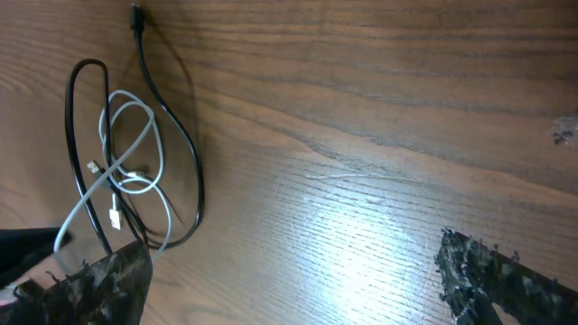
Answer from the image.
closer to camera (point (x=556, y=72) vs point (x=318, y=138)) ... Point (x=556, y=72).
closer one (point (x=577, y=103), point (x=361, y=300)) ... Point (x=577, y=103).
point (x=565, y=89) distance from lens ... 5 in.
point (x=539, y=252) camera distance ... 6 in.
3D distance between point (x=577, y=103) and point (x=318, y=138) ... 5 in.
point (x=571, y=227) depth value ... 6 in.
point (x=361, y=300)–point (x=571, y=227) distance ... 5 in.
